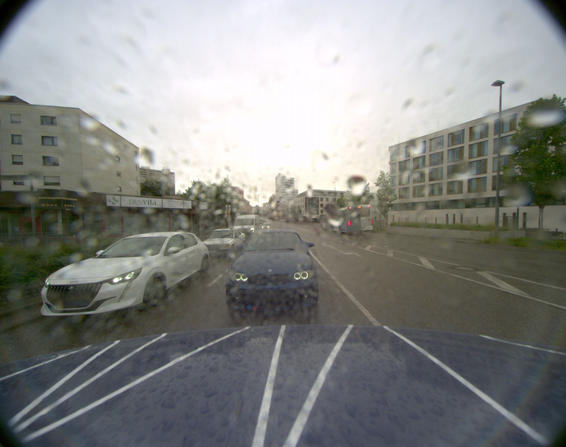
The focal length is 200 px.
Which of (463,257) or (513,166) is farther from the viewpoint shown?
(513,166)

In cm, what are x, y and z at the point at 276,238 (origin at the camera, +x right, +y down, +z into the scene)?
(-19, 32, 496)

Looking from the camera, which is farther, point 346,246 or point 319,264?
point 346,246

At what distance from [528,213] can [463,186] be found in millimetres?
9902

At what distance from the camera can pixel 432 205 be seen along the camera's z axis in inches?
1730

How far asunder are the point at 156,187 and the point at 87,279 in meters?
65.8

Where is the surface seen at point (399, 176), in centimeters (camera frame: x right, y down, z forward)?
(2853, -1222, 4929)

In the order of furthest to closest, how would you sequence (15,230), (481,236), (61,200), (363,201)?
(363,201), (15,230), (481,236), (61,200)

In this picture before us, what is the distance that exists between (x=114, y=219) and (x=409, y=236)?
2546 centimetres

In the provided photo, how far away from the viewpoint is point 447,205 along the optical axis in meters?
41.7

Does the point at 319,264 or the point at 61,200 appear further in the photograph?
the point at 61,200

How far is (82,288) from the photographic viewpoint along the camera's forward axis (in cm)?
323

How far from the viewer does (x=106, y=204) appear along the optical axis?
1464cm

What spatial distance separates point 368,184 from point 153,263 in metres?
30.3

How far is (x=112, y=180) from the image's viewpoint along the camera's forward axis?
34.2 metres

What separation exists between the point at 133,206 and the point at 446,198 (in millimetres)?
52597

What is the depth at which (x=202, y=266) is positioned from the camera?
252 inches

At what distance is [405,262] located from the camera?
7.81 metres

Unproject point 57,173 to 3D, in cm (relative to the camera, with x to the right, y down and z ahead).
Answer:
(-3131, -718, 2751)

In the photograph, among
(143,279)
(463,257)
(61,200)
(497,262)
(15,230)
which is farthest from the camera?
(15,230)

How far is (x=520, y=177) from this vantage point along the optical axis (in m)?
11.3

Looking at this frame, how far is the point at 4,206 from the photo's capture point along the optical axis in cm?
1335

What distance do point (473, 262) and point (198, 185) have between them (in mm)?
47975
